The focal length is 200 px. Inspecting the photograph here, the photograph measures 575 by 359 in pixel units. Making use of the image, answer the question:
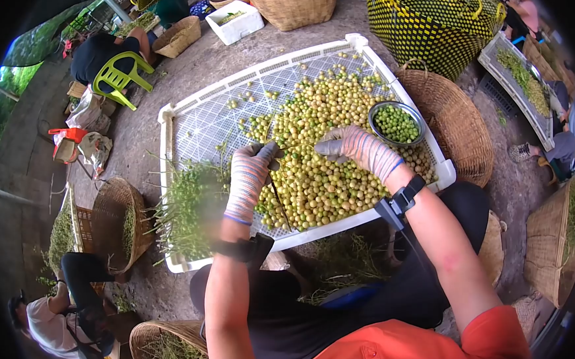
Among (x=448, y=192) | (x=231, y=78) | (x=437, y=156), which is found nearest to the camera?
(x=448, y=192)

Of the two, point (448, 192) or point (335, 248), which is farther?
point (335, 248)

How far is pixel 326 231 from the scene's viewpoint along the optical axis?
43.0 centimetres

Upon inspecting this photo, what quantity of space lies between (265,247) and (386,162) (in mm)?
249

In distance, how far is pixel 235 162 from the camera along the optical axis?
32.6cm

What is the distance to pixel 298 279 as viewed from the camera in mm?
616

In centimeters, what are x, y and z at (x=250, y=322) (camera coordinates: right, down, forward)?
(-7.4, 28.3, 32.6)

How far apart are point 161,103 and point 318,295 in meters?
1.569

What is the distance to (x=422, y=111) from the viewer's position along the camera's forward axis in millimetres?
798

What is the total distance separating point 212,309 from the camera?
0.241 meters

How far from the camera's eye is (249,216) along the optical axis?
0.303 meters

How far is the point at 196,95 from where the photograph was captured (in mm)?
662

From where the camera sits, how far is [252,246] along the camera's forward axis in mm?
310

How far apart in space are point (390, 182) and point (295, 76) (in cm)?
49.3

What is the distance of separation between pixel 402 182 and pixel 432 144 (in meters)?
0.263

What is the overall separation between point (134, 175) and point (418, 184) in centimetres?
138.8

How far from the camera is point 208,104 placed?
671 millimetres

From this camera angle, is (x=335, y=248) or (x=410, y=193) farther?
(x=335, y=248)

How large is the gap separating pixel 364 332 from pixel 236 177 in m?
0.338

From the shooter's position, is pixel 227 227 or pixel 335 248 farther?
pixel 335 248

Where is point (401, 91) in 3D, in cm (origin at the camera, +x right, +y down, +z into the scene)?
(33.5, -26.2, 49.4)

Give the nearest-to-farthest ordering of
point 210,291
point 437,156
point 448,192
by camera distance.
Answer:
point 210,291, point 448,192, point 437,156

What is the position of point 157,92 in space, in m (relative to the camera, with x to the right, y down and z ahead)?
(-1.064, -0.723, 1.303)
